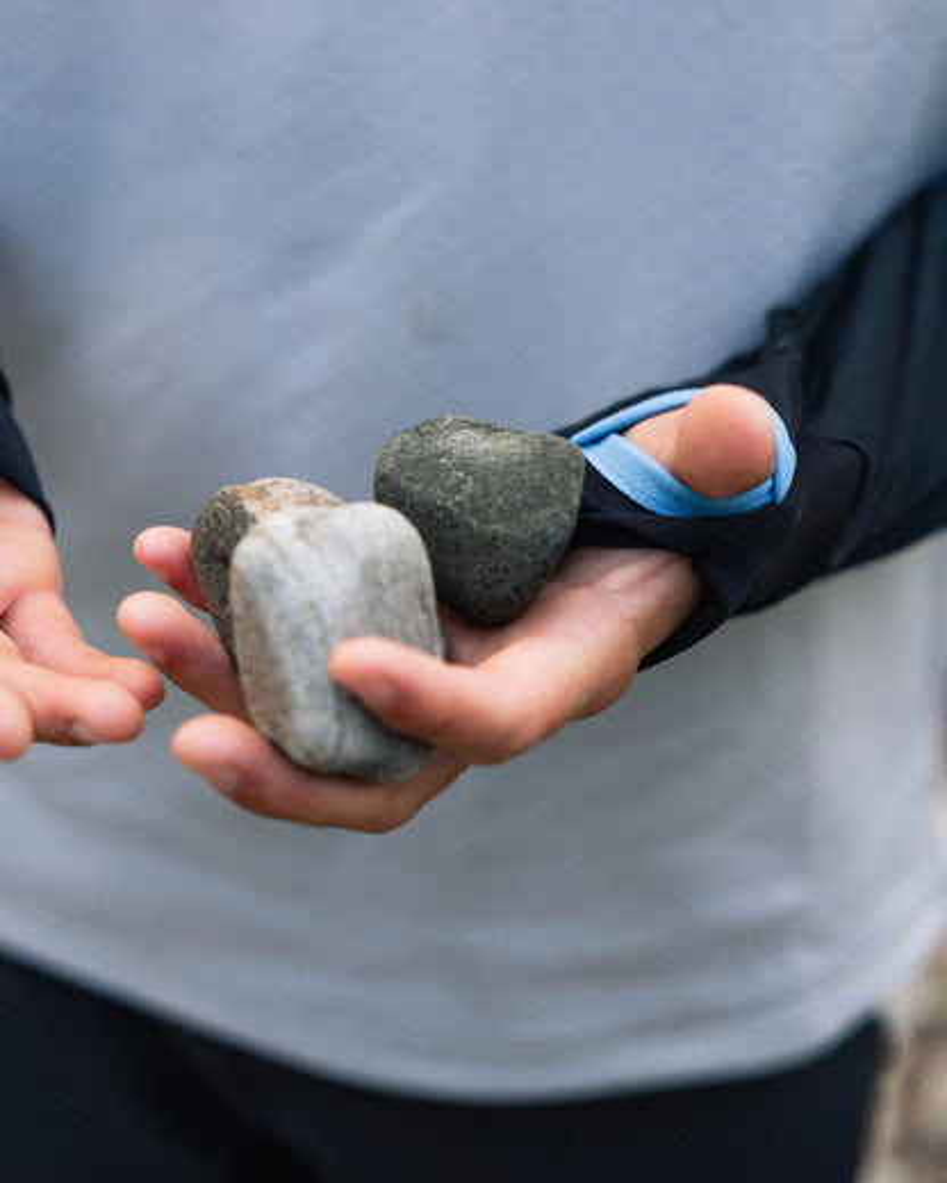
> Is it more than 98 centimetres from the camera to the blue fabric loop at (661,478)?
No
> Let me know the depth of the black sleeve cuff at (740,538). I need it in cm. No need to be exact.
It's roughly 43 centimetres from the lens.
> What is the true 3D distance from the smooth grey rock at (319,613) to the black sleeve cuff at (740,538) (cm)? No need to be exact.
My estimate is 11 centimetres.
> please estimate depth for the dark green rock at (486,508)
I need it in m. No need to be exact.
It's 0.45 metres away.
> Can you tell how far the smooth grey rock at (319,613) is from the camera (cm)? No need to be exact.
Estimated at 41 centimetres.
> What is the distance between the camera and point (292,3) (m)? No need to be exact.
Somewhere near 0.52 metres.
